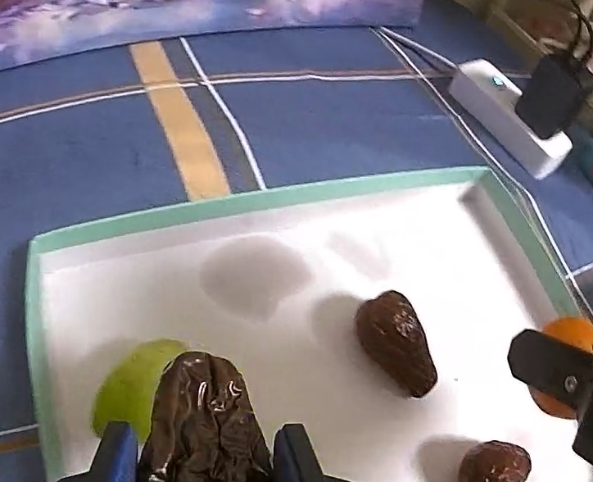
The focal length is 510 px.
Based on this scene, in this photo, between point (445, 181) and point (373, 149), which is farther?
point (373, 149)

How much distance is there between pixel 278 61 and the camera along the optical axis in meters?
0.400

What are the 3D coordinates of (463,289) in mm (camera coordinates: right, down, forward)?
(104, 27, 298)

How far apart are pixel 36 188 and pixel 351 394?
21.7cm

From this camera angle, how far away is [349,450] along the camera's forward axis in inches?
8.81

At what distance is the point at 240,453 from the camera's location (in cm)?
10.6

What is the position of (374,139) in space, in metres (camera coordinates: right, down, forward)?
(0.059, -0.074, 0.362)

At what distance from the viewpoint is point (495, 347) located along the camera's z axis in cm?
27.8

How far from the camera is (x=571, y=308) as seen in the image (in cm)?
27.8

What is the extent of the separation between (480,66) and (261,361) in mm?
341

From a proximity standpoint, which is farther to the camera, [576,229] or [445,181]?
[576,229]

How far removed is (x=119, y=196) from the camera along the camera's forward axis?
0.279m

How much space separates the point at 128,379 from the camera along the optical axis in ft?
0.617

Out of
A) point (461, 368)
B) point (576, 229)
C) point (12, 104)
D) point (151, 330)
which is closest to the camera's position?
point (151, 330)

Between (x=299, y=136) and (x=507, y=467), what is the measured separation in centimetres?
24.2

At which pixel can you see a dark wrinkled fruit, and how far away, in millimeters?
(205, 456), 104 millimeters

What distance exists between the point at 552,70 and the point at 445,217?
0.514 ft

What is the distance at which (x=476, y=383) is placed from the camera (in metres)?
0.261

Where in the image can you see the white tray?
(405,234)
